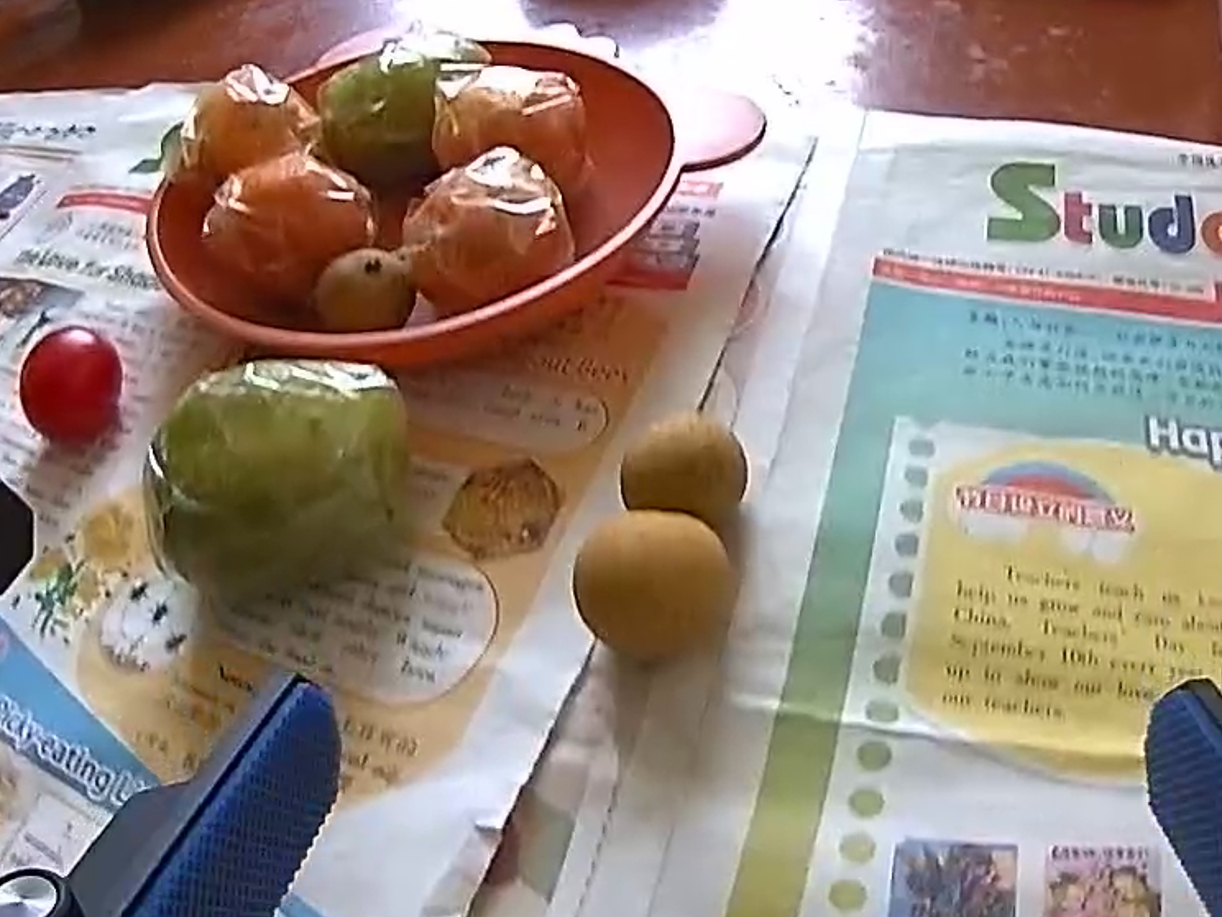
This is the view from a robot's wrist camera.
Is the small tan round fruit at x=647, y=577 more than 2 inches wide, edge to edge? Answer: no
